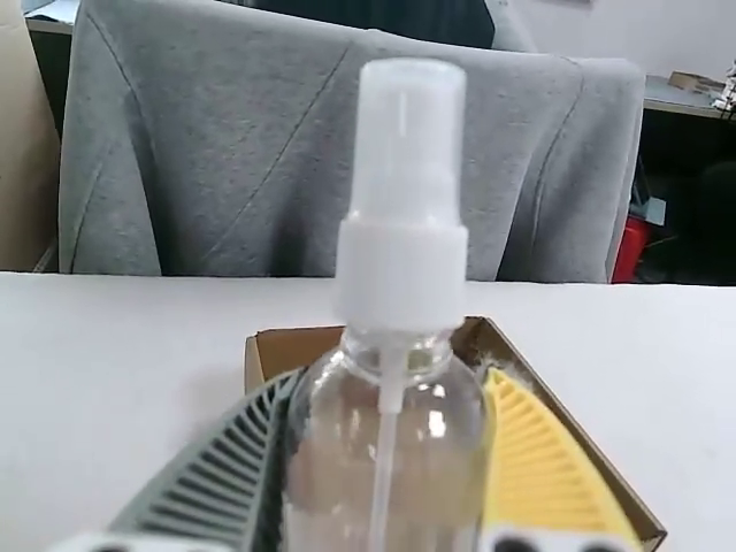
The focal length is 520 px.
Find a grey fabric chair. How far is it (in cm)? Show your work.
Pixel: (229, 151)
Opposite edges: (63, 133), (638, 143)
Span in the image = √((638 − 63)² + (143 − 133)²) = 575 px
Real span ≈ 49.5 cm
Depth = focal length × real span ÷ span in the image = 520 × 49.5 ÷ 575 = 44.8 cm
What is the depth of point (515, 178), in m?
0.477
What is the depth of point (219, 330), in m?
0.385
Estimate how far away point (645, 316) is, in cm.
48.9
